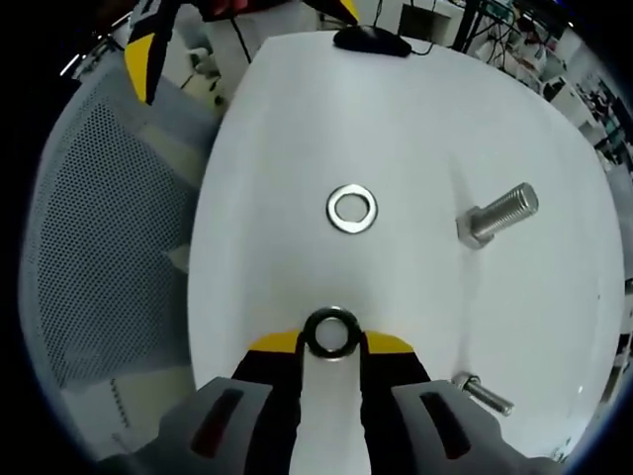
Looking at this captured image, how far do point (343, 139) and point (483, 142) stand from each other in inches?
6.05

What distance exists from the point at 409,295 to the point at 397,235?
0.04 meters

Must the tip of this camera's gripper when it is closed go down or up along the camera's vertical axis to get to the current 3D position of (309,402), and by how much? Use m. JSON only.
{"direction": "down", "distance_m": 0.049}

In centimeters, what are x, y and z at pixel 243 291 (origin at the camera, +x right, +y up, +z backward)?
(-5.5, -3.4, -13.5)

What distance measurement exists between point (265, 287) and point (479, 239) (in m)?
0.16

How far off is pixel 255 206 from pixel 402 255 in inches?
4.33

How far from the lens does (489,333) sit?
116 millimetres

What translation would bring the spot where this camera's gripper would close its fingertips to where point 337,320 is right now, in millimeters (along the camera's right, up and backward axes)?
(5, 12, -1)

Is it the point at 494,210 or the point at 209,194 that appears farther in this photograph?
the point at 209,194

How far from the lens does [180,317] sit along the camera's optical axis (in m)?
0.14

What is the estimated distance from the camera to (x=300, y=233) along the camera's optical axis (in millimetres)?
142

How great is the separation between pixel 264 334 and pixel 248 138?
0.16 m

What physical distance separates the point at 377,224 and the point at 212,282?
0.13 metres

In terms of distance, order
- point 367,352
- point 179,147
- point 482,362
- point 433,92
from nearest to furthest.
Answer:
point 367,352 → point 482,362 → point 179,147 → point 433,92

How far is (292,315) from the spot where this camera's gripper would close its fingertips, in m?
0.03

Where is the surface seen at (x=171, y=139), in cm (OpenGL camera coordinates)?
(-13.5, 9.2, -13.4)

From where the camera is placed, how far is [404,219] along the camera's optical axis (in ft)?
0.46

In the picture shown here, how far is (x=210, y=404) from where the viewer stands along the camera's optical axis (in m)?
0.04

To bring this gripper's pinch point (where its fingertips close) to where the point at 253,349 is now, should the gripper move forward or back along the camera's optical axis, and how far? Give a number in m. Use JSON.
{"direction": "back", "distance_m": 0.046}

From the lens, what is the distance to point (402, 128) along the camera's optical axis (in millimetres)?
159

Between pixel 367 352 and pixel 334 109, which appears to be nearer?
pixel 367 352

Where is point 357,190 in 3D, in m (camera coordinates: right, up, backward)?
(0.024, 0.037, -0.146)

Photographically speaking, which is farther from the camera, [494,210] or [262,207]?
[262,207]

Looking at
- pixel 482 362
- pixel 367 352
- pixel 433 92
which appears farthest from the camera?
pixel 433 92

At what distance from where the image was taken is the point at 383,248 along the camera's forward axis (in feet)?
0.45

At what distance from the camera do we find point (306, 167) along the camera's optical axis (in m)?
0.15

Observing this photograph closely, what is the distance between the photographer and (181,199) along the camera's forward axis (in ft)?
0.49
